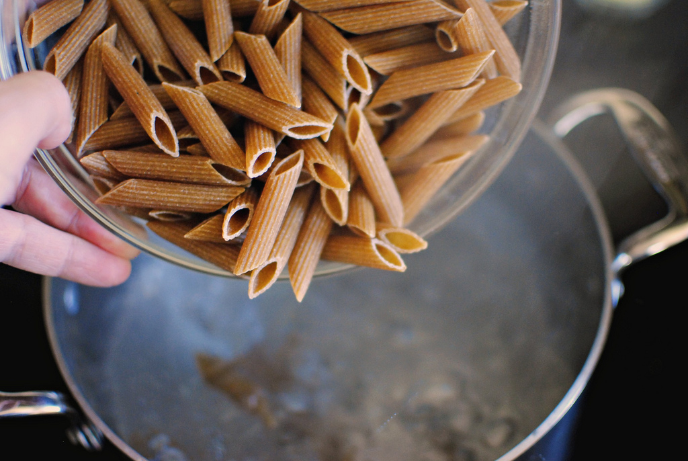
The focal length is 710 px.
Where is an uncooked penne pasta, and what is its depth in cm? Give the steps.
Location: (174, 169)
Endpoints: (103, 154), (250, 179)
Span in pixels = √((250 − 103)² + (179 − 154)²) = 149 px
Physical span ≈ 5.0 cm
Depth = focal length × physical span ÷ span in pixels = 710 × 5.0 ÷ 149 = 23.8 cm
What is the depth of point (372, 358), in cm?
33.4
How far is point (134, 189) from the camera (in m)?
0.23
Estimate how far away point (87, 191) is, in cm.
25.7
